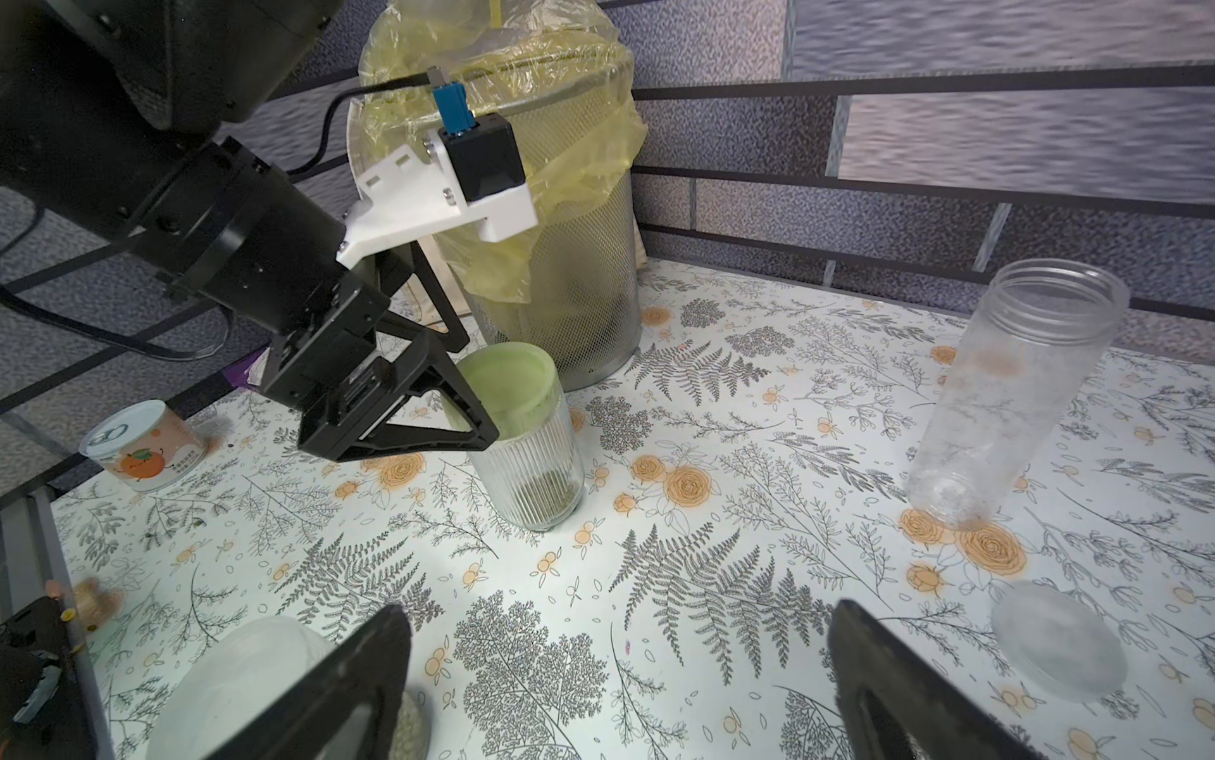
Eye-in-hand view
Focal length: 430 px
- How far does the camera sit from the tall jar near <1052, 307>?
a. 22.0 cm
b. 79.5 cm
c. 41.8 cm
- a.
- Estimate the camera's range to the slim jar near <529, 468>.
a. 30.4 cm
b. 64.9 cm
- a.
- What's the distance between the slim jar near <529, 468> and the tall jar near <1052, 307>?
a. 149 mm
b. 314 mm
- b.
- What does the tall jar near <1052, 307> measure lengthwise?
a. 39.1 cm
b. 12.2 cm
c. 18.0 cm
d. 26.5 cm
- c.
